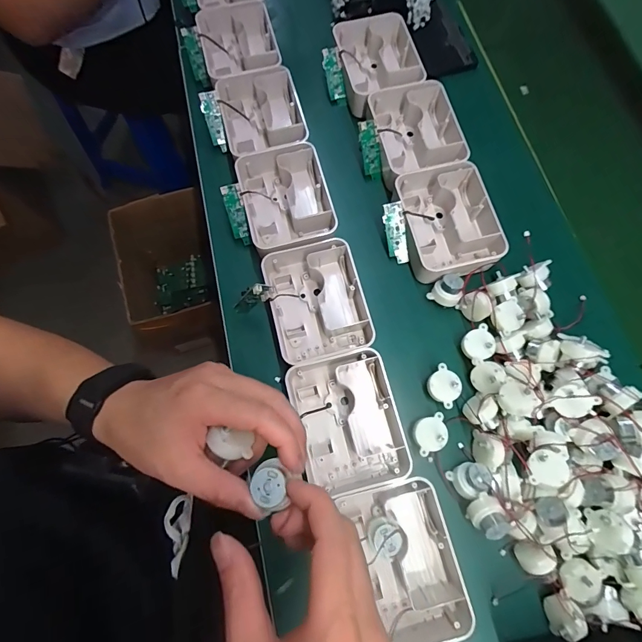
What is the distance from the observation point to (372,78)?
50.7cm

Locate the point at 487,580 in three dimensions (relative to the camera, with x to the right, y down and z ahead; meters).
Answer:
(0.157, 0.244, 0.343)

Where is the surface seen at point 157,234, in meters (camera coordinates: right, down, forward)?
(-0.468, -0.248, 1.043)

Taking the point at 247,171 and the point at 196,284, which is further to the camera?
the point at 196,284

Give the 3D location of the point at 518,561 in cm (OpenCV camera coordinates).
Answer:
(18.2, 22.1, 33.5)

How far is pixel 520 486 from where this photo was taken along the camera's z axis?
0.341 meters

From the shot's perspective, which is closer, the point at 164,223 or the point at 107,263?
the point at 164,223

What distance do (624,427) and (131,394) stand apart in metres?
0.421

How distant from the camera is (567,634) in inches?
12.19

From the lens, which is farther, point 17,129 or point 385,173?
point 17,129

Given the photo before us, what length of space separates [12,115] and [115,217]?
1.589ft

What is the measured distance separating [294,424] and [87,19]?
91.1 cm

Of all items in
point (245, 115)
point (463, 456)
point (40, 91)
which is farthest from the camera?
point (40, 91)

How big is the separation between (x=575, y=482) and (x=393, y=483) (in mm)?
172

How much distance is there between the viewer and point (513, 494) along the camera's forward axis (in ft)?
1.104

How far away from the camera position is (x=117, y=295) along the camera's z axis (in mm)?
1166

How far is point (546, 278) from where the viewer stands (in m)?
0.402

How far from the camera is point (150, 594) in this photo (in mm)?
413

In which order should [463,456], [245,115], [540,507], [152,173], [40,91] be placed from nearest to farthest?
[540,507] → [463,456] → [245,115] → [40,91] → [152,173]

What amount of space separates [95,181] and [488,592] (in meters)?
1.483

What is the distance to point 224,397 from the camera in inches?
9.15

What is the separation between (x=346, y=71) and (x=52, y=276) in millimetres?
1077

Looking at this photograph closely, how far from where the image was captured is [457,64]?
518 mm
